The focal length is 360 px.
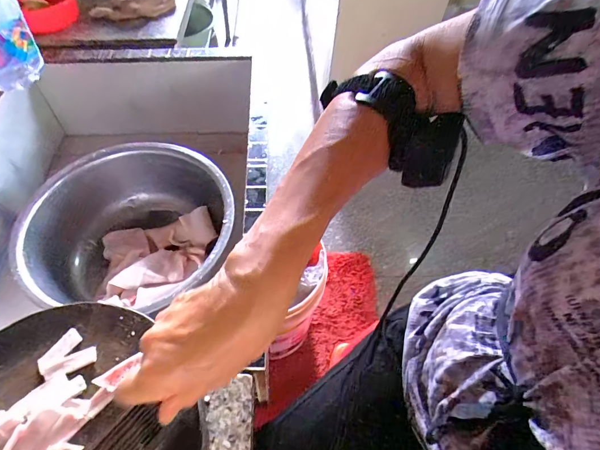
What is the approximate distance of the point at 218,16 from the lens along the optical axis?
1.522 m

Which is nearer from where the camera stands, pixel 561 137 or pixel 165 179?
pixel 561 137

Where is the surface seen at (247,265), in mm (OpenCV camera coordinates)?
(-35, 26, 228)

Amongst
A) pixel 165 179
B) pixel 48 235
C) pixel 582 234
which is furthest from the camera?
pixel 165 179

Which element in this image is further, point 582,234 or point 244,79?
point 244,79

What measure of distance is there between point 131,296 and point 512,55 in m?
0.566

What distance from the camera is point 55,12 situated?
2.277 feet

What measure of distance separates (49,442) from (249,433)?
0.557 feet

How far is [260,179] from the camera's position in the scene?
0.525m

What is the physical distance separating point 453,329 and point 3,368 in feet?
1.510

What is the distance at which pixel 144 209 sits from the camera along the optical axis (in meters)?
0.689

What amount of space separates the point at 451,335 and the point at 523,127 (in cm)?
23.6

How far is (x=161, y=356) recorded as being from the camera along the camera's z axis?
0.712ft

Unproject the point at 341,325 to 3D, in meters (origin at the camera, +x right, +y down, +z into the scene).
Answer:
(0.114, 0.296, 1.076)

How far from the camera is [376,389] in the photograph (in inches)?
20.74

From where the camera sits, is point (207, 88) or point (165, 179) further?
point (207, 88)

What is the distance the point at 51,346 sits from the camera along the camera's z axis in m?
0.323

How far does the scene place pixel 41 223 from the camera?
53.4 cm

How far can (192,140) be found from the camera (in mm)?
865

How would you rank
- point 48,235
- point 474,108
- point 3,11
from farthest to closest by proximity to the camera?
point 48,235, point 3,11, point 474,108

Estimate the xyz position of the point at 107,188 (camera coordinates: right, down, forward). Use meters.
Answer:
(-0.365, -0.069, 0.645)

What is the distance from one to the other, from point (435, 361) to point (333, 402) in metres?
0.186

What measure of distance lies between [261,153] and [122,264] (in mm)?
318
